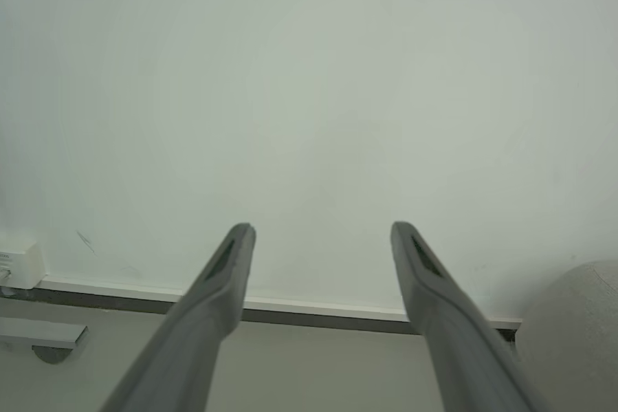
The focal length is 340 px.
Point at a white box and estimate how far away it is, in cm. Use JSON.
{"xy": [13, 255], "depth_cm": 62.8}
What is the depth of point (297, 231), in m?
0.67
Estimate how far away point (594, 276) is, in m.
0.54
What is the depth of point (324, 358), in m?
0.71
